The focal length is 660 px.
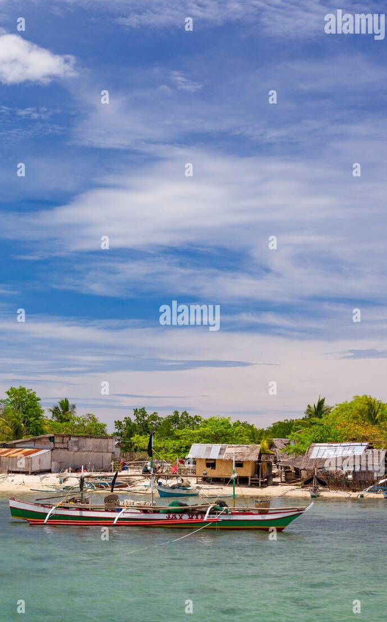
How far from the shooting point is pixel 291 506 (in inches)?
2276

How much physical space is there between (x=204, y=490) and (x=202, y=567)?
3793 cm

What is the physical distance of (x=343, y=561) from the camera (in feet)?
113

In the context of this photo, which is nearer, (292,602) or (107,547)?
(292,602)

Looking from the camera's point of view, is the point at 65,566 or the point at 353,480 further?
the point at 353,480

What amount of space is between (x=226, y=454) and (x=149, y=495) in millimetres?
12303

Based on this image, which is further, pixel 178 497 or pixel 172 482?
pixel 172 482

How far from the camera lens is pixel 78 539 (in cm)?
3934

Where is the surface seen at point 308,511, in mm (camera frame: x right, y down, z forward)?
(9910, 17250, 56166)

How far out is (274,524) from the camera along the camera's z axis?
1665 inches

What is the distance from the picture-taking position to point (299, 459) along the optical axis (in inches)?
3105

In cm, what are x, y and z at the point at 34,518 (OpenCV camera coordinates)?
(-1069, 1399, 4384)

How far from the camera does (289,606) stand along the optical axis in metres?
25.0

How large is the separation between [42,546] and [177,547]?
7.62 m

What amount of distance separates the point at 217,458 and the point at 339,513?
21347 millimetres

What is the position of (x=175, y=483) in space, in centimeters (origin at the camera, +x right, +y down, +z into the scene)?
(-208, 1984, 7487)

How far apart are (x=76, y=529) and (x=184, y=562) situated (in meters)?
12.0

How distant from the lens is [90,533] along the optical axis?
41.6m

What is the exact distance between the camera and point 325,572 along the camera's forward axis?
3131 centimetres

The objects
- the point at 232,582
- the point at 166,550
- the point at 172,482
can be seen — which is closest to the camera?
the point at 232,582

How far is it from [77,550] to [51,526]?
8605 mm

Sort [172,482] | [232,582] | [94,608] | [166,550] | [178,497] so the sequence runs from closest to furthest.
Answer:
[94,608], [232,582], [166,550], [178,497], [172,482]

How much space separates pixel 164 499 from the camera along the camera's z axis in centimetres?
6521
